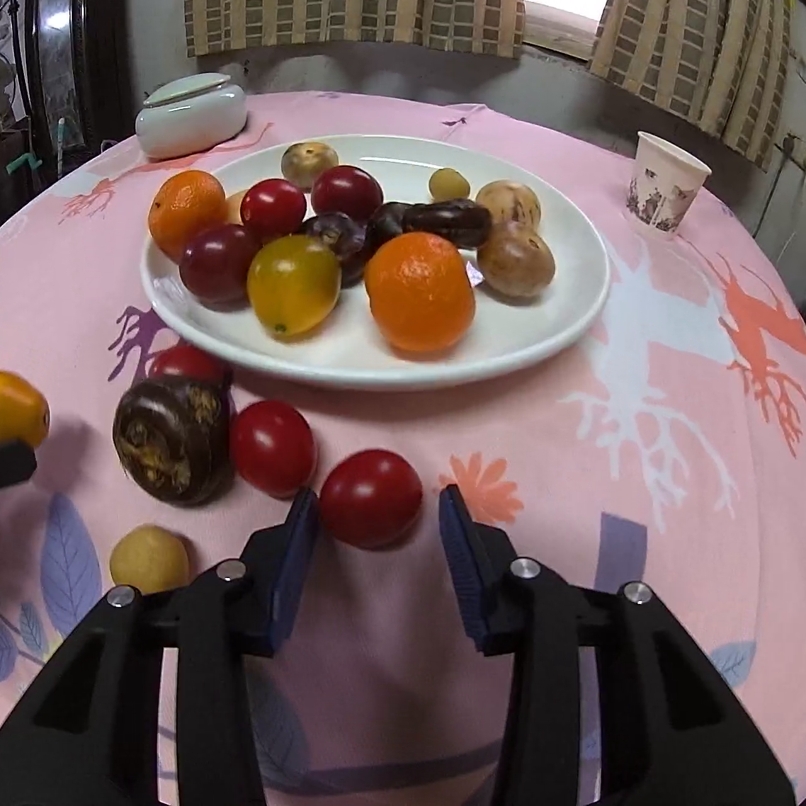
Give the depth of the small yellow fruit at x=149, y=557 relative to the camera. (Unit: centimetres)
about 9.5 cm

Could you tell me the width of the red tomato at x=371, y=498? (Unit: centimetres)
about 3.1 cm

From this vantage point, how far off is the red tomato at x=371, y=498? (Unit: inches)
about 4.3 in

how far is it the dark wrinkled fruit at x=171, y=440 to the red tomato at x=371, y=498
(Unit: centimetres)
about 6.5 cm

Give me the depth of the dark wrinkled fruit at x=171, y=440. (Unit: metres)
about 0.109 m

